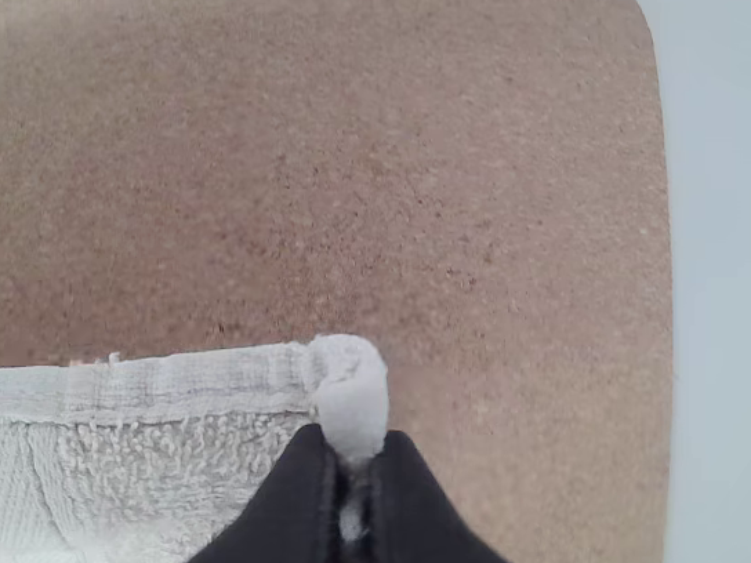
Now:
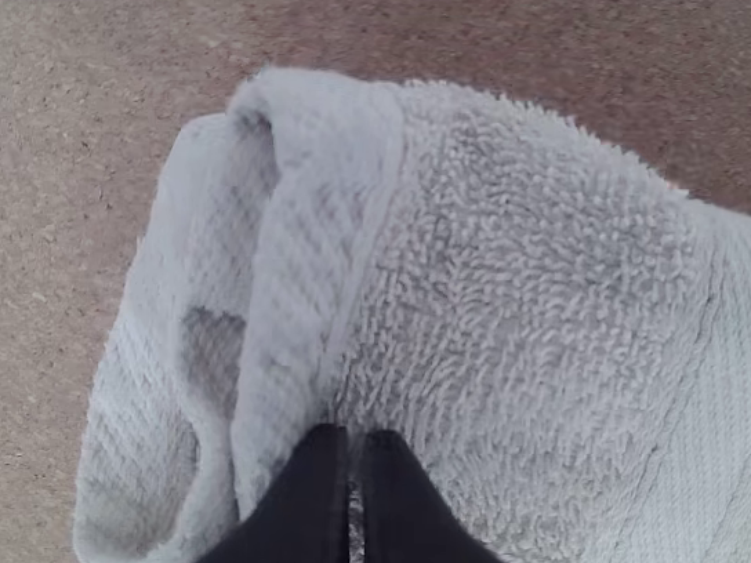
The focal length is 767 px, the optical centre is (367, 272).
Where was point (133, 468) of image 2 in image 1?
out of view
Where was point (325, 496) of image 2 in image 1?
on the gripper
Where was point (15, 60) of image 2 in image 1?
out of view
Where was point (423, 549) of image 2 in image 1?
on the gripper
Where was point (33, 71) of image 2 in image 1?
out of view
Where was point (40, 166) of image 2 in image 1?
out of view
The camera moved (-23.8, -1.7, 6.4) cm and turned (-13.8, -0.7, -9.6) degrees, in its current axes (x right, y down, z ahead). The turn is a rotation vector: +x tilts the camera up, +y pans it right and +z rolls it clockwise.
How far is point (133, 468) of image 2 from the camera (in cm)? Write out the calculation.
In image 1: out of view, so can't triangulate
Estimated depth ≈ 11.4 cm
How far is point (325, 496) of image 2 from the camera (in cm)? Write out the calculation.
In image 1: it moves with the camera, so can't triangulate
Estimated depth ≈ 7.1 cm
